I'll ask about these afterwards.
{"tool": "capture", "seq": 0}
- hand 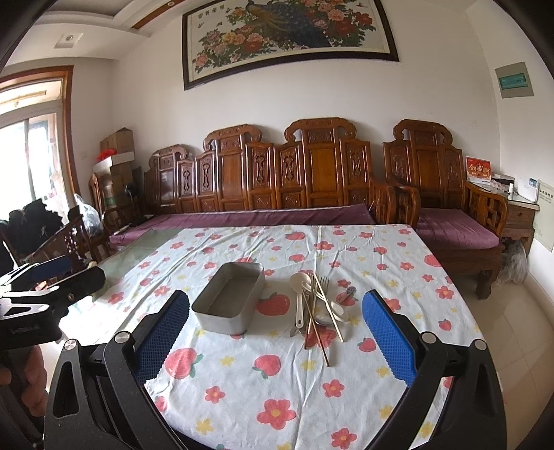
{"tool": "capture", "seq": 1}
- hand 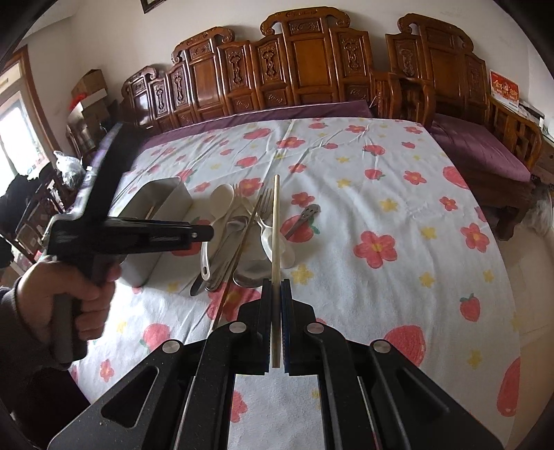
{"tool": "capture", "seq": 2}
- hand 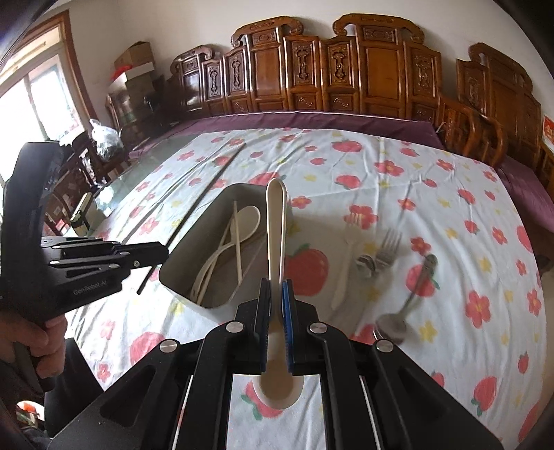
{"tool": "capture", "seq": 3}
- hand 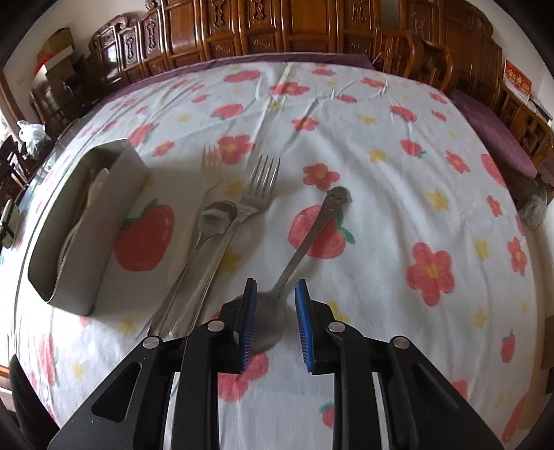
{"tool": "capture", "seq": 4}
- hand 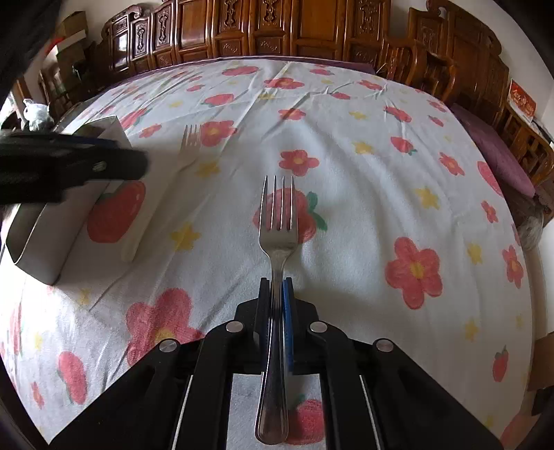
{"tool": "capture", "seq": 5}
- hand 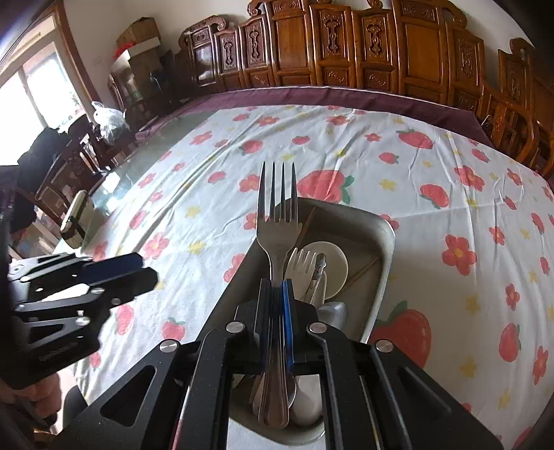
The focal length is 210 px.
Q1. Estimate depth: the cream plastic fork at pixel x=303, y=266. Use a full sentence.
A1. Relative to the camera, the cream plastic fork at pixel x=303, y=266 sits at a depth of 18.4 cm.

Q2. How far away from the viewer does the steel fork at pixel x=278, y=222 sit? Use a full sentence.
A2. The camera depth at the steel fork at pixel x=278, y=222 is 15.1 cm.

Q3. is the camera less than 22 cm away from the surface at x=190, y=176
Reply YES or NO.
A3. NO

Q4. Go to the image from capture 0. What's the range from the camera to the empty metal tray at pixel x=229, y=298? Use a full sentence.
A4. The range from the camera to the empty metal tray at pixel x=229, y=298 is 52.1 cm.

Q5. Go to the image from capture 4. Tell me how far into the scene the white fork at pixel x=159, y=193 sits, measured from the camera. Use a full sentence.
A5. The camera is separated from the white fork at pixel x=159, y=193 by 17.3 cm.

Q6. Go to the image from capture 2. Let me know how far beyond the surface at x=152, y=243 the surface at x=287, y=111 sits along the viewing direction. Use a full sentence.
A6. The distance from the camera to the surface at x=287, y=111 minus the distance to the surface at x=152, y=243 comes out to 95.5 cm.

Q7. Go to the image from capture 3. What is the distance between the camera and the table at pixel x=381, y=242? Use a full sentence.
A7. From where the picture was taken, the table at pixel x=381, y=242 is about 16.2 cm away.

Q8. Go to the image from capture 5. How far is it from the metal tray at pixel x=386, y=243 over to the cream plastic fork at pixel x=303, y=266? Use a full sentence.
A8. The real-world distance between the metal tray at pixel x=386, y=243 and the cream plastic fork at pixel x=303, y=266 is approximately 8.3 cm.

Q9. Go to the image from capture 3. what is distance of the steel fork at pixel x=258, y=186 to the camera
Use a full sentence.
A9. From the lens, the steel fork at pixel x=258, y=186 is about 19.9 cm away.

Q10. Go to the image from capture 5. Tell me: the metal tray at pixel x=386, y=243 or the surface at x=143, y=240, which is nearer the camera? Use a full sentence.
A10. Of the two, the metal tray at pixel x=386, y=243 and the surface at x=143, y=240, the one nearest the camera is the metal tray at pixel x=386, y=243.

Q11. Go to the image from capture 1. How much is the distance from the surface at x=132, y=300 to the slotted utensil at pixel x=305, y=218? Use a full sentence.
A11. The slotted utensil at pixel x=305, y=218 lies at a distance from the surface at x=132, y=300 of about 28.6 cm.

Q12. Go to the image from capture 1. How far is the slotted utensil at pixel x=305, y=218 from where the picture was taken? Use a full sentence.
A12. Looking through the camera, the slotted utensil at pixel x=305, y=218 is about 29.7 cm away.

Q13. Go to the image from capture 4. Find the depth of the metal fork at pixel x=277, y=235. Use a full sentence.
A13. Relative to the camera, the metal fork at pixel x=277, y=235 sits at a depth of 14.5 cm.

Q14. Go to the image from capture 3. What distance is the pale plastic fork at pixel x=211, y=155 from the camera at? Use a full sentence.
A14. The distance between the camera and the pale plastic fork at pixel x=211, y=155 comes out to 23.0 cm.

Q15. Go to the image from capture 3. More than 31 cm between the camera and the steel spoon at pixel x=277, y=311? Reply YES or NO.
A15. NO

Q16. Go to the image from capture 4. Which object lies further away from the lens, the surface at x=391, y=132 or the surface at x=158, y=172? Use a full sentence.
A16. Of the surface at x=391, y=132 and the surface at x=158, y=172, the more remote from the camera is the surface at x=391, y=132.

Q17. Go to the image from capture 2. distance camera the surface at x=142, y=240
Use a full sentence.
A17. The depth of the surface at x=142, y=240 is 38.7 cm.

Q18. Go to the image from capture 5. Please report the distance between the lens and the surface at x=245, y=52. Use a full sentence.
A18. From where the picture was taken, the surface at x=245, y=52 is about 97.2 cm away.

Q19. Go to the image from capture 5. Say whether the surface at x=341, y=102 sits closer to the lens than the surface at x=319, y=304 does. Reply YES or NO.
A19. NO

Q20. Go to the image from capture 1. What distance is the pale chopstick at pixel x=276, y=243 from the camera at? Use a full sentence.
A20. The depth of the pale chopstick at pixel x=276, y=243 is 15.4 cm.

